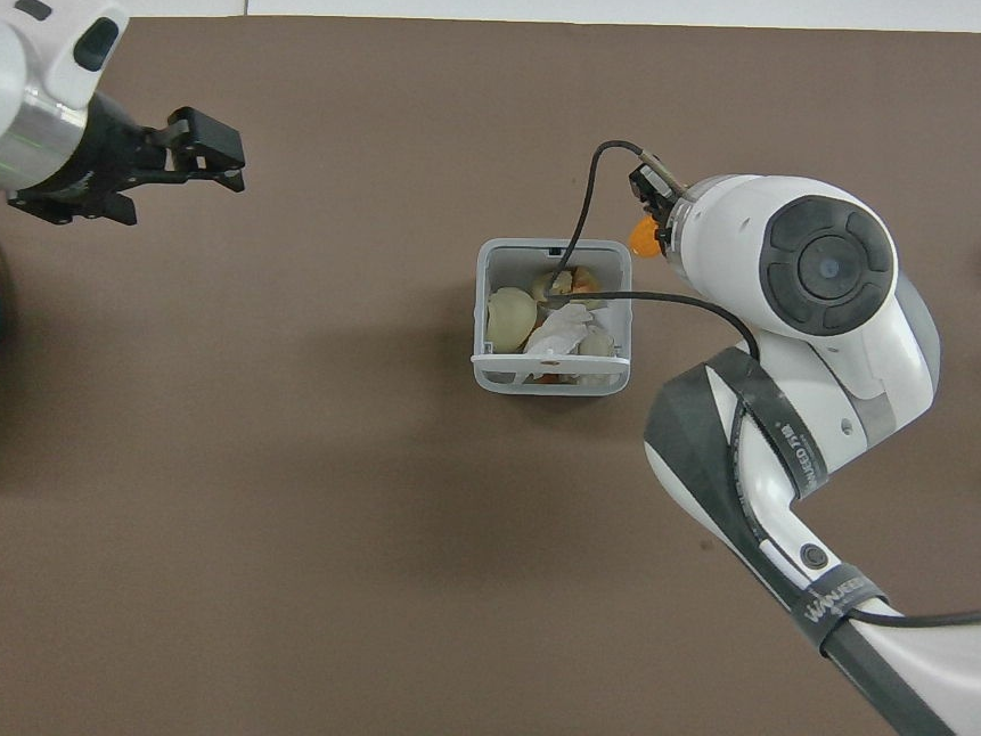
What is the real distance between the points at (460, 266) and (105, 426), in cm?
42.4
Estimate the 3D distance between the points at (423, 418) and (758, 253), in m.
0.54
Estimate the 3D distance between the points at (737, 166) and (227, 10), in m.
0.63
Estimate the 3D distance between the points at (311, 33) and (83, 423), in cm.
51.1
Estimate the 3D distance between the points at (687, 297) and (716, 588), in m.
0.46
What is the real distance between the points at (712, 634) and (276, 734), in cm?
47.2
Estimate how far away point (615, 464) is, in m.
0.86
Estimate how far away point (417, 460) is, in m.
0.86
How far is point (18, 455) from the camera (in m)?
0.85
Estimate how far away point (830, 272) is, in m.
0.40
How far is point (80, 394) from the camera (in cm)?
85.8
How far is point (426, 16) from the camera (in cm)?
93.1
